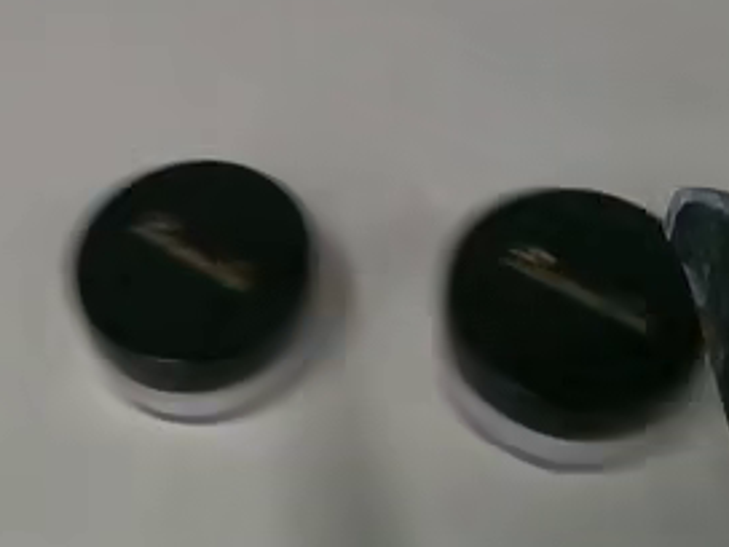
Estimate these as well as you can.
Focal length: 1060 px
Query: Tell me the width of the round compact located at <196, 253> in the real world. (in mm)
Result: 47 mm.
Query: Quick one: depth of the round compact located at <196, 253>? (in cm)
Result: 21.9 cm.
